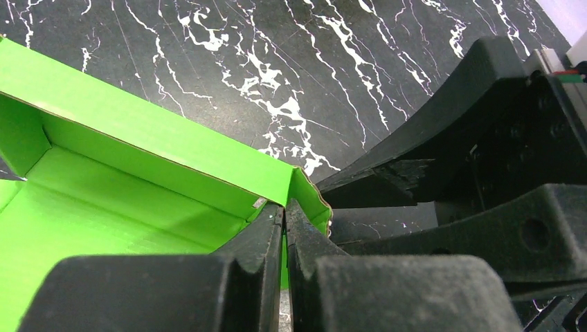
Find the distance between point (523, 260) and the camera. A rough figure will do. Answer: 3 in
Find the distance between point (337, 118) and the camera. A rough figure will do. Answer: 10 in
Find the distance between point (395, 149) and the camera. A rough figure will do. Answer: 5 in
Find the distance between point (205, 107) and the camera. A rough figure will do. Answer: 9 in
